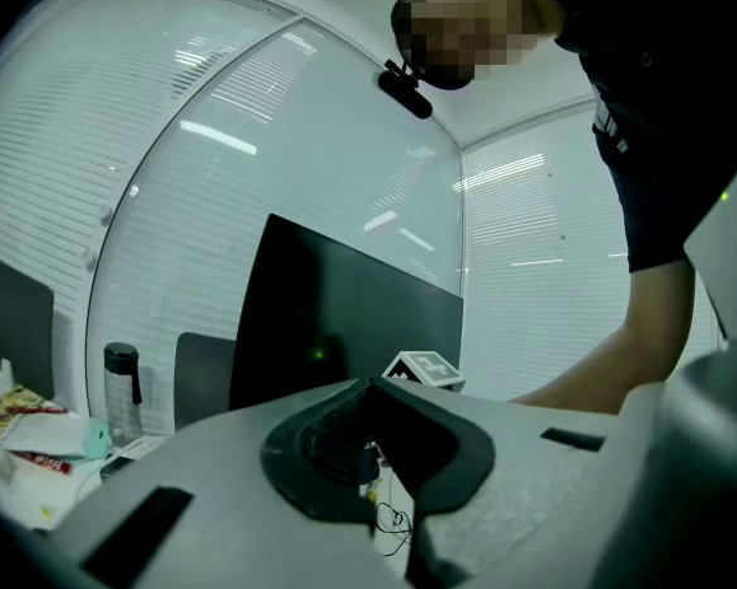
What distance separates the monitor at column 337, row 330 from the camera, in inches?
About 12.5 inches from the camera.
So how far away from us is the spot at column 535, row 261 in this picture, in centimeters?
I'd estimate 71.6 centimeters.
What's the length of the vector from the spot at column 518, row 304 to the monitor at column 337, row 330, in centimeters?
They're about 85.6 centimeters apart.
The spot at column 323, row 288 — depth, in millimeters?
Depth: 302 millimeters.
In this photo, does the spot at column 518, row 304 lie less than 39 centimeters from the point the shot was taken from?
No.
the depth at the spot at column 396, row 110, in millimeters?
Looks like 691 millimeters.
